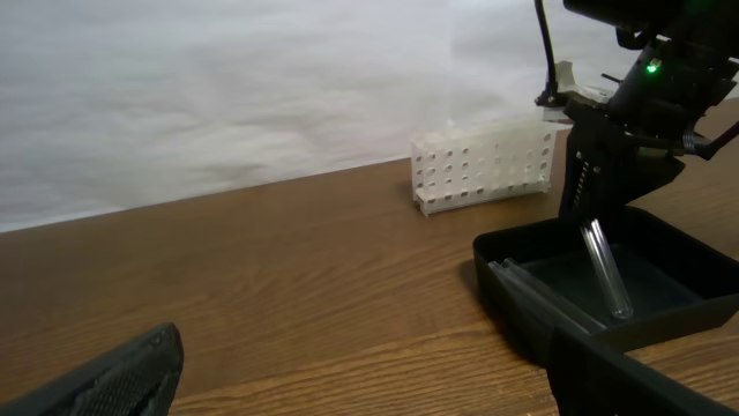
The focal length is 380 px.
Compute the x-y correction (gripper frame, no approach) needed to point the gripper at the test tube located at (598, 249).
right: 18.9 cm / down: 9.8 cm
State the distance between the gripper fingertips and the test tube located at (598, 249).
29.9 cm
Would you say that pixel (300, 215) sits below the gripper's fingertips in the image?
no
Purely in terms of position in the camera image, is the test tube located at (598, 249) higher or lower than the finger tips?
higher
